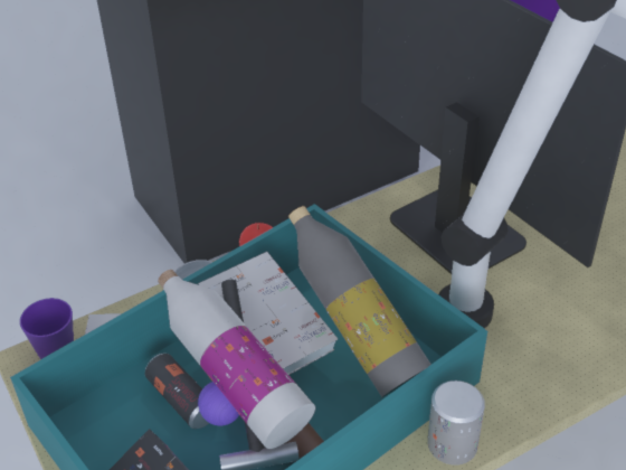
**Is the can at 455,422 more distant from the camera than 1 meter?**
Yes

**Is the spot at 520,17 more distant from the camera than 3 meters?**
No

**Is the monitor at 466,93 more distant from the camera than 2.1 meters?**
No

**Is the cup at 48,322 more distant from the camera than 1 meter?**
Yes

